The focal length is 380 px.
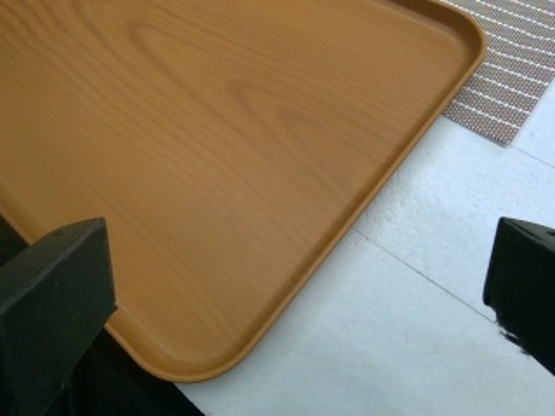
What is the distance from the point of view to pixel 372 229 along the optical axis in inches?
7.46

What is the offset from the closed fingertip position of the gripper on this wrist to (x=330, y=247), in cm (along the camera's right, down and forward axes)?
(2.0, 1.2, 6.2)

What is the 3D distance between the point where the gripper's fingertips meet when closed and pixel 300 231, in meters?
0.074

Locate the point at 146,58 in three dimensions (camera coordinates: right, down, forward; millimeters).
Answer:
(-87, -100, 246)

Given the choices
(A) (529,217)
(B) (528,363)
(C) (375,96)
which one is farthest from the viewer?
(C) (375,96)

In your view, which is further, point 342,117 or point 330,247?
point 342,117

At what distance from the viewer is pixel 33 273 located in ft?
0.202

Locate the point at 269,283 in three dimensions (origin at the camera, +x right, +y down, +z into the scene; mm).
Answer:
(-4, 35, 176)

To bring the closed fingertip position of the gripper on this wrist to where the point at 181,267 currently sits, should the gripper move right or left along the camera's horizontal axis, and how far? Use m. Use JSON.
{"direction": "left", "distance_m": 0.051}

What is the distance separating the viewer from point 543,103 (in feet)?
0.719

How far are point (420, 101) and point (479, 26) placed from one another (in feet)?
0.210

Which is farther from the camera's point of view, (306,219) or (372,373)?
(306,219)

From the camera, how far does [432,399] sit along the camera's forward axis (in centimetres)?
15.5

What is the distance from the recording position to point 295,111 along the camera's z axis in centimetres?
22.0

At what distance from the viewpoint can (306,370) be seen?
6.38 inches

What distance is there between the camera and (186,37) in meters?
0.253

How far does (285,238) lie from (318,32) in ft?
0.480

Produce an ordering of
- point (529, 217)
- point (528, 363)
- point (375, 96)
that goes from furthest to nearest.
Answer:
point (375, 96), point (529, 217), point (528, 363)

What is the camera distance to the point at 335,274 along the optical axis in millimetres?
180

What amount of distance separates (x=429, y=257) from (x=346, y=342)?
5.7cm

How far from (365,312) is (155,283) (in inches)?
3.89

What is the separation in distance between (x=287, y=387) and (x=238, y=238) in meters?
0.071

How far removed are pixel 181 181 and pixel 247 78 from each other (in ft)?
0.261

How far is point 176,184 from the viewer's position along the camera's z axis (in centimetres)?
20.2

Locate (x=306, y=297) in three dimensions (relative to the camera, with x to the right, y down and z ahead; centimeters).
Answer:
(1.3, 4.1, 17.6)

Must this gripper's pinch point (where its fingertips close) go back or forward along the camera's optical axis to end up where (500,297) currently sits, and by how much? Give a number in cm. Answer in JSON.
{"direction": "back", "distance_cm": 2.2}

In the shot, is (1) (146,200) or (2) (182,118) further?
(2) (182,118)
